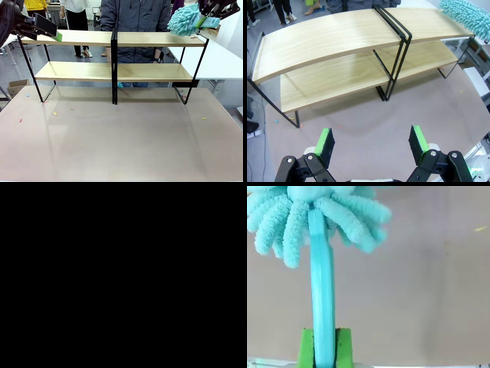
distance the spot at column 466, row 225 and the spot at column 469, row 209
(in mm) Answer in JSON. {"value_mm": 33}
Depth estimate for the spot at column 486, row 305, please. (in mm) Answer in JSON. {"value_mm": 558}
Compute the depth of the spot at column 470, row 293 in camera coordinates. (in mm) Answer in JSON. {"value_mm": 559}
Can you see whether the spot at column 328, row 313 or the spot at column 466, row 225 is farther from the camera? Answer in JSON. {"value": "spot at column 466, row 225"}
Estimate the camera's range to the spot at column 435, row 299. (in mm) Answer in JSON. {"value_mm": 575}
